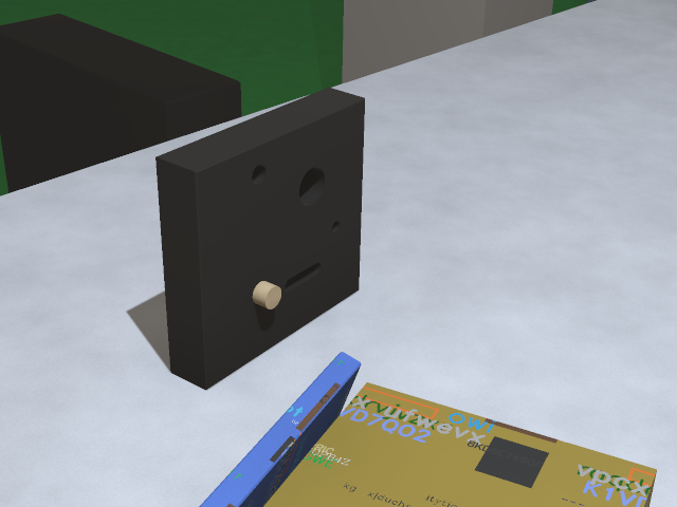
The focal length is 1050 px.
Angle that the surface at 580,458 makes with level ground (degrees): 0°
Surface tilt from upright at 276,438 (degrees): 72°
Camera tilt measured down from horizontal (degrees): 29°
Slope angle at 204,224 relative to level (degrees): 90°
